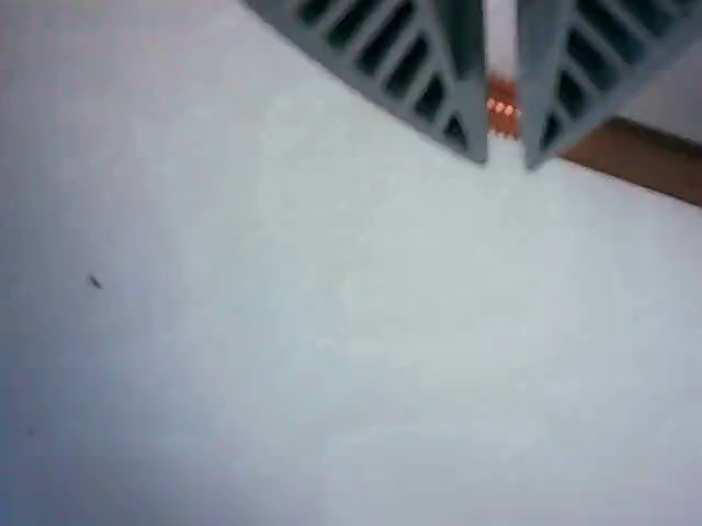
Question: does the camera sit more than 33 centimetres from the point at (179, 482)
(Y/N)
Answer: N.

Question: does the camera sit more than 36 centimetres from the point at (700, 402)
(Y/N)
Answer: N.

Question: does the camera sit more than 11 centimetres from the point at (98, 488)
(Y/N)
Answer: Y.

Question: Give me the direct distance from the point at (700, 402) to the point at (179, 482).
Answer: About 17.6 centimetres.

